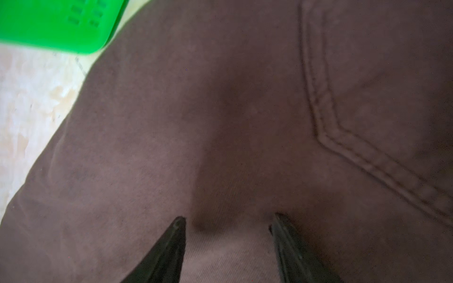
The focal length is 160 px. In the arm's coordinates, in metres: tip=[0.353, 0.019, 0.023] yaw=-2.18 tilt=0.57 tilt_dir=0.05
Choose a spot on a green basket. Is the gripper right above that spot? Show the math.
Green basket: pixel (74, 26)
Going straight down, the gripper lands at: (231, 225)
Offset right in the image ≈ -0.111 m
Offset up in the image ≈ 0.125 m
Image right, in the arm's axes = (cos(yaw), sin(yaw)) = (cos(-2.18), sin(-2.18)) = (-0.572, -0.820)
Image up, in the arm's axes = (-sin(yaw), cos(yaw)) = (0.820, -0.572)
Move = offset right × image right + offset up × image up = -0.111 × (-0.572, -0.820) + 0.125 × (0.820, -0.572) = (0.166, 0.020) m
New position = tip + move = (0.353, 0.019) + (0.166, 0.020) = (0.519, 0.039) m
Distance to move = √(0.166² + 0.020²) = 0.167 m
Lined up (within 0.02 m)? 0.167 ≥ 0.02, so no
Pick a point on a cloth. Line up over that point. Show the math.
Cloth: pixel (247, 110)
Going straight down, the gripper lands at: (231, 225)
Offset right in the image ≈ 0.009 m
Offset up in the image ≈ 0.067 m
Image right, in the arm's axes = (cos(yaw), sin(yaw)) = (cos(-2.18), sin(-2.18)) = (-0.572, -0.820)
Image up, in the arm's axes = (-sin(yaw), cos(yaw)) = (0.820, -0.572)
Move = offset right × image right + offset up × image up = 0.009 × (-0.572, -0.820) + 0.067 × (0.820, -0.572) = (0.050, -0.046) m
New position = tip + move = (0.353, 0.019) + (0.050, -0.046) = (0.403, -0.027) m
Distance to move = √(0.050² + (-0.046)²) = 0.068 m
Already lined up (within 0.02 m)? 0.068 ≥ 0.02, so no
